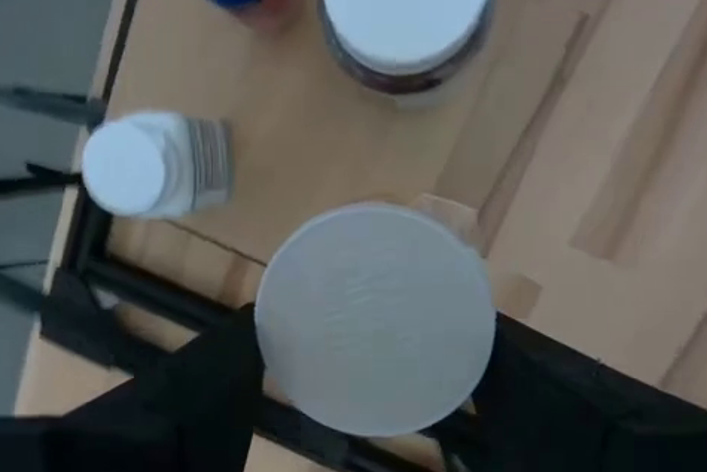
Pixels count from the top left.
**Suppose the white cap at pixel <405, 15> leans over sideways onto the white bottle at pixel <157, 160>. Which side of the white cap at pixel <405, 15> should be propped, left or right, camera's view?**
left

**If someone at the camera is told to take the rightmost of the two, which do they pick, the white bottle at pixel <157, 160> or the white cap at pixel <405, 15>?**
the white cap

